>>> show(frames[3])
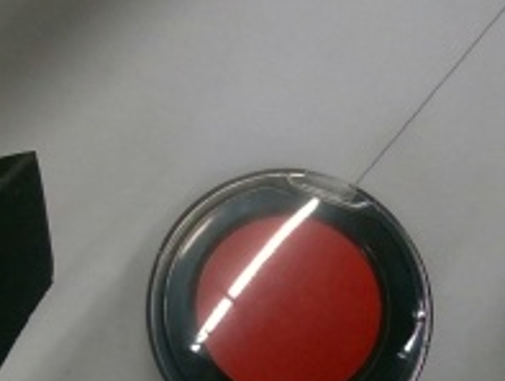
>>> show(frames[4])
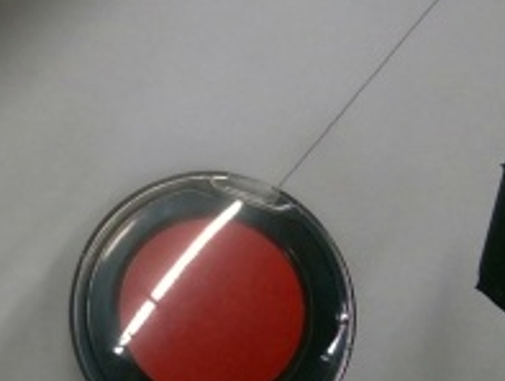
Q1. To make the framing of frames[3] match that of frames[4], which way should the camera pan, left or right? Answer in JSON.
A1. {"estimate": "right"}

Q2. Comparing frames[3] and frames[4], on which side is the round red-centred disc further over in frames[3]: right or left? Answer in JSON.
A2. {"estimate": "right"}

